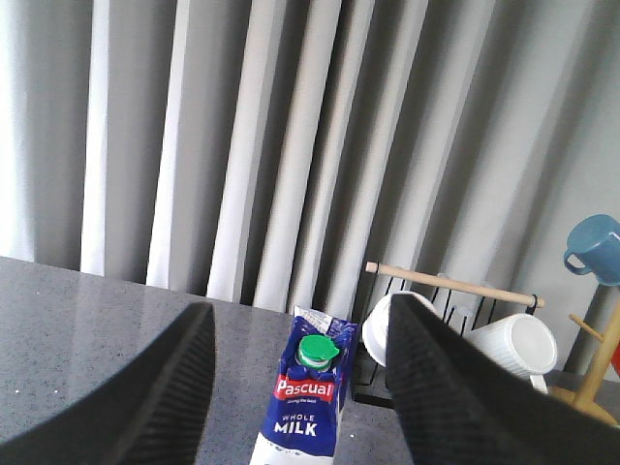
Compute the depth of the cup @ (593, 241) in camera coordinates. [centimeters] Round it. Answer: roughly 63 centimeters
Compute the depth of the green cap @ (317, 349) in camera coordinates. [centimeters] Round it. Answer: roughly 41 centimeters
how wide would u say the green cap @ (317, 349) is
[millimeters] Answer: roughly 32 millimeters
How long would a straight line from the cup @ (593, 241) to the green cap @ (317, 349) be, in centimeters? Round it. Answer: roughly 44 centimeters
